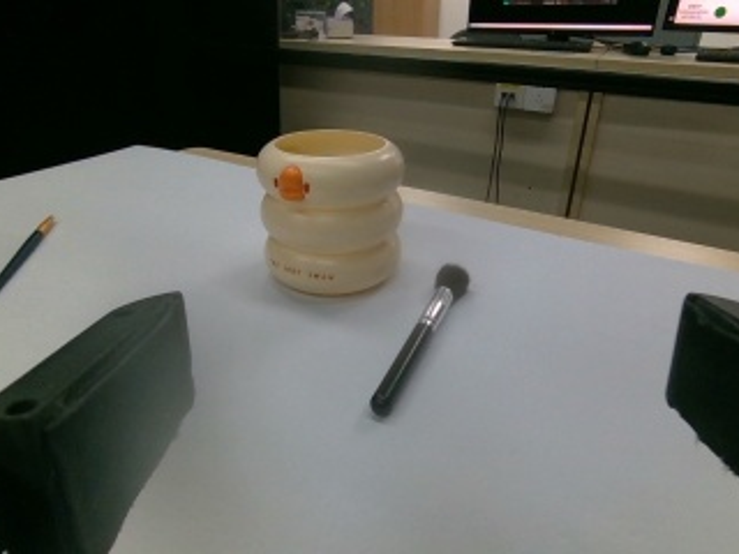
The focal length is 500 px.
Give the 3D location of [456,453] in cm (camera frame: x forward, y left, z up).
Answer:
(23.4, -4.1, -8.3)

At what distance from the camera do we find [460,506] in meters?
0.21

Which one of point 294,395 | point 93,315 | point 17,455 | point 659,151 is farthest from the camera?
point 659,151

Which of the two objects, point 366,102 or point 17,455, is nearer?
point 17,455

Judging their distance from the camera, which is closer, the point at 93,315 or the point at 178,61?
the point at 93,315

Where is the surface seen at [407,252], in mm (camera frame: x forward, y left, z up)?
(423, -32, 20)

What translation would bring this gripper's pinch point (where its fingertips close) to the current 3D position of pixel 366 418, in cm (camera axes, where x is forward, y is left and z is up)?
(14.2, 1.4, -6.5)

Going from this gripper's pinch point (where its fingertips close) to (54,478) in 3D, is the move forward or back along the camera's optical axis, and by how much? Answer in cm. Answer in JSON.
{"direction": "back", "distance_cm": 5.7}

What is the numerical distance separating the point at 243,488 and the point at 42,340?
18.2 centimetres

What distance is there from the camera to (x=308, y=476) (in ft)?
0.73

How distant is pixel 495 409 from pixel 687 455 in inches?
3.55

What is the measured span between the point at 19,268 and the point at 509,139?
1.40 m

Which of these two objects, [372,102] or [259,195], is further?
[372,102]

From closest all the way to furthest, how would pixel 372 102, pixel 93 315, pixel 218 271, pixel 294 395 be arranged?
pixel 294 395 < pixel 93 315 < pixel 218 271 < pixel 372 102

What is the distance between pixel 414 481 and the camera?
0.22 m

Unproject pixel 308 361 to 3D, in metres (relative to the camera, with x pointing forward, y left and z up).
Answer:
(0.295, 0.035, -0.049)

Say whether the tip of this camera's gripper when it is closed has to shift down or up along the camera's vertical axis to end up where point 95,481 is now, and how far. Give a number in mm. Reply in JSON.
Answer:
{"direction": "down", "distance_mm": 18}

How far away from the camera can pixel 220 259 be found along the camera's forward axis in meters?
0.41

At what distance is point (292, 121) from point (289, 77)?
5.95 inches

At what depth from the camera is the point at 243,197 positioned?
53.6 cm

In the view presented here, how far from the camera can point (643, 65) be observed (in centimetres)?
111.2

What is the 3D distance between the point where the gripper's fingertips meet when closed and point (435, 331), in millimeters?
214

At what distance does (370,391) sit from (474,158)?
4.725 ft

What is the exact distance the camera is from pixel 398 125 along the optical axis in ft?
5.48

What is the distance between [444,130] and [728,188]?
2.700ft

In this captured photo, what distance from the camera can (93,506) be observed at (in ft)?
0.20

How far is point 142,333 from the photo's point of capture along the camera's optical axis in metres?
0.07
